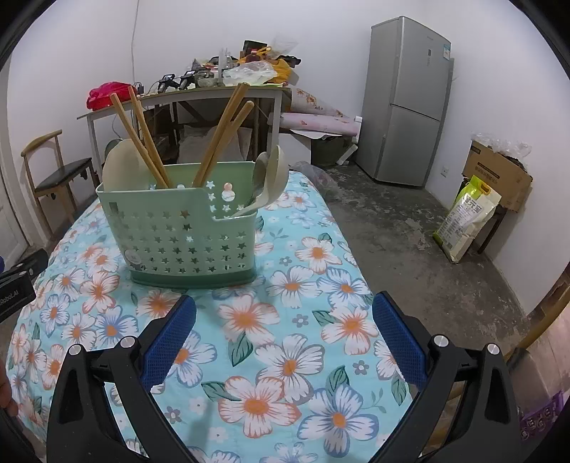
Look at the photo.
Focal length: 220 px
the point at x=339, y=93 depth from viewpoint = 1.83 m
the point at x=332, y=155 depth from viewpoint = 1.98 m
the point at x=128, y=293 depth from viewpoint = 0.23 m
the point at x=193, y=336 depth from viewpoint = 0.20 m
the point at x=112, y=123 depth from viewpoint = 1.32 m
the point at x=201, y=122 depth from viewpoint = 1.65 m
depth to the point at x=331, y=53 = 1.56 m
